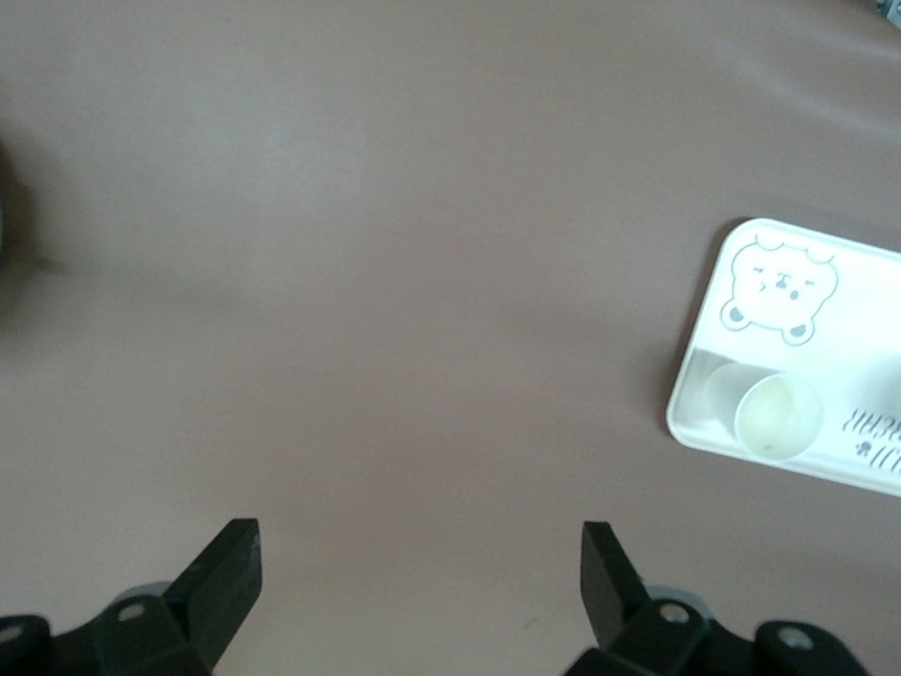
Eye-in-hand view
Question: left or right of the gripper, the tray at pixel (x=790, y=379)?
Answer: Right.

Question: Determine whether the cup is within 0.7m of the end-effector fingertips.
Answer: Yes.

Question: fingertips to the tray, forward component along the gripper's axis only, in m? Roughly is fine.
Answer: 0.29m.

